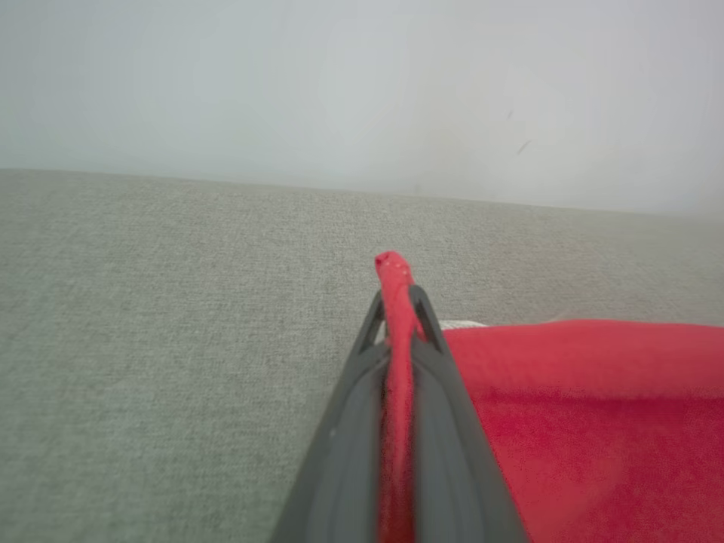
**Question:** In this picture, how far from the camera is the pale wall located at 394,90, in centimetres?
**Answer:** Approximately 37.2 cm

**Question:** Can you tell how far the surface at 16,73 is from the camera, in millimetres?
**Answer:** Approximately 339 mm

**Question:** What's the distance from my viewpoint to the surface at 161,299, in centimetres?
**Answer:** Approximately 17.0 cm

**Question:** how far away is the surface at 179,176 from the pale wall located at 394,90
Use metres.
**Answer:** Approximately 0.243 m

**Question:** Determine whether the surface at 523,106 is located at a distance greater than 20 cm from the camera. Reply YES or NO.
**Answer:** YES

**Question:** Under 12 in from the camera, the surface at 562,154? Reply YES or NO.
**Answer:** NO

